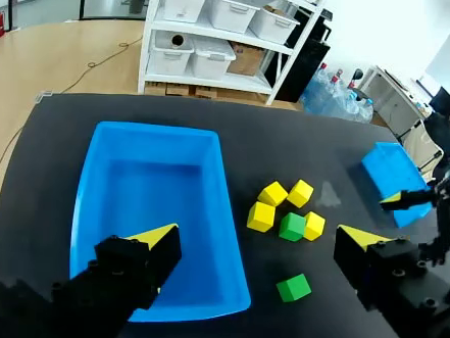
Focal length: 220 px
Input: Ignore everything else; how wide is the yellow cube located at (261, 213) (cm)?
Output: 3.7 cm
Input: Say which is more distant from the camera: the green cube located at (293, 288) or the yellow cube located at (261, 213).
Output: the yellow cube
